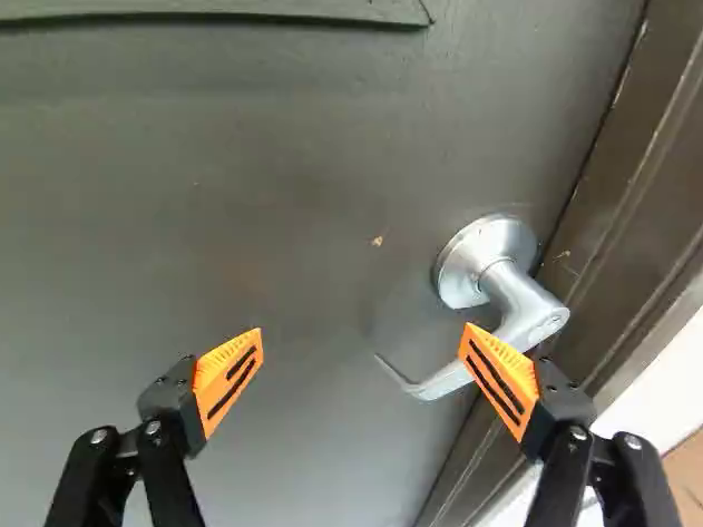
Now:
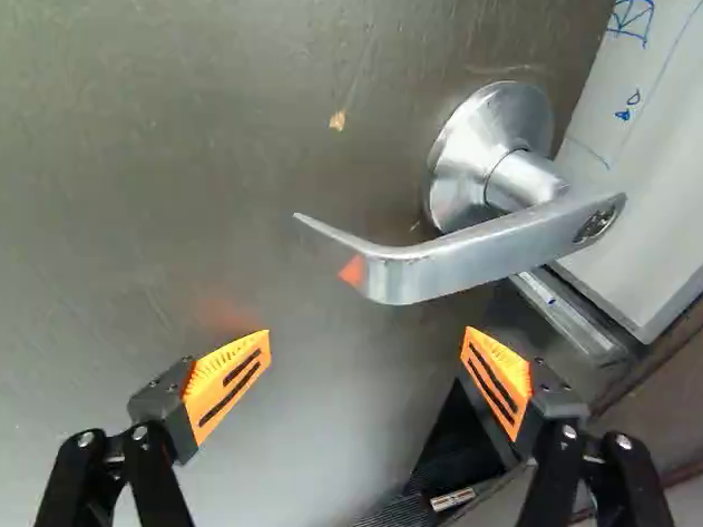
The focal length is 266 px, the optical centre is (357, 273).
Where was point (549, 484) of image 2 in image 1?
on the gripper
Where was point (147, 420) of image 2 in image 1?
on the gripper
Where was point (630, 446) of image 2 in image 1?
on the gripper
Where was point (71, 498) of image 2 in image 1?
on the gripper
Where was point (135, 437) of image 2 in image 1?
on the gripper
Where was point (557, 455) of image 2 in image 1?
on the gripper
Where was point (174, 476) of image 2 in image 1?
on the gripper
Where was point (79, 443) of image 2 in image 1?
on the gripper
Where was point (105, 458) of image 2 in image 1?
on the gripper
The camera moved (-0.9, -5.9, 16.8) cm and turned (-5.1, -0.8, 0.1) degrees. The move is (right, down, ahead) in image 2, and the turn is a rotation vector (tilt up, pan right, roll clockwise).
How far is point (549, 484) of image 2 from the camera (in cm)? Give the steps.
Same point in image 1: it moves with the camera, so can't triangulate
Depth by eye ≈ 8.4 cm
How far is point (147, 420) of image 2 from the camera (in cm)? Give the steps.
Same point in image 1: it moves with the camera, so can't triangulate
Depth by eye ≈ 10.0 cm
